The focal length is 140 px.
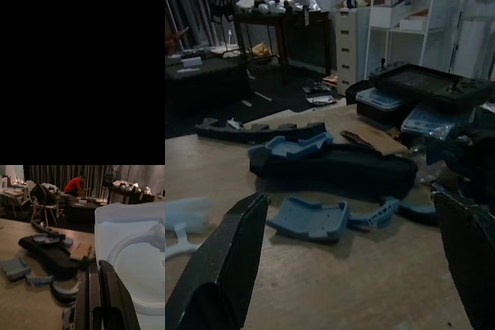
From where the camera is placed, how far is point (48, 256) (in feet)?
1.059

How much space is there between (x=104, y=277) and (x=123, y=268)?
0.047 m

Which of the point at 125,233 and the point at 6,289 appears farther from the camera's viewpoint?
the point at 6,289

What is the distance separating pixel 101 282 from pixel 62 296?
0.663ft

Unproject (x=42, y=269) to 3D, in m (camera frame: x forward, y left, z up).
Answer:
(0.342, 0.097, -0.053)

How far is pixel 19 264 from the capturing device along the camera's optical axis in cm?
34.1

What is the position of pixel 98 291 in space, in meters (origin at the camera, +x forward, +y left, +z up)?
(0.073, -0.008, -0.023)

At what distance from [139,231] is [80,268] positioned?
19.9 cm

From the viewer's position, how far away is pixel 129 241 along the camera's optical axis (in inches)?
5.30

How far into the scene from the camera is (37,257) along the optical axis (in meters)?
0.366

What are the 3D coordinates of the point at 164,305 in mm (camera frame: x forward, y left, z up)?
(107, -65, -45)

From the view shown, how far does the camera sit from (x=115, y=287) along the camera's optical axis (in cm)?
7.3

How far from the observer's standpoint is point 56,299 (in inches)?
10.46

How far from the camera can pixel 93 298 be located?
6.9cm

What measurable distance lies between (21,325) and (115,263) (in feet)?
0.612

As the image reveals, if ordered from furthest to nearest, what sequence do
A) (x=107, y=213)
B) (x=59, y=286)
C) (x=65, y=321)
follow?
(x=59, y=286), (x=65, y=321), (x=107, y=213)

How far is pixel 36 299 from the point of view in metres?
0.262

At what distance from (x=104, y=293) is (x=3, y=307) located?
0.773 feet

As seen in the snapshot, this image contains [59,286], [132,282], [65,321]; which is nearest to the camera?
[132,282]

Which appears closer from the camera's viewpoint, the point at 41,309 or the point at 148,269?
the point at 148,269

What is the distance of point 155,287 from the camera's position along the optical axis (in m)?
0.114

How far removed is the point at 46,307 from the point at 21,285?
8.0cm
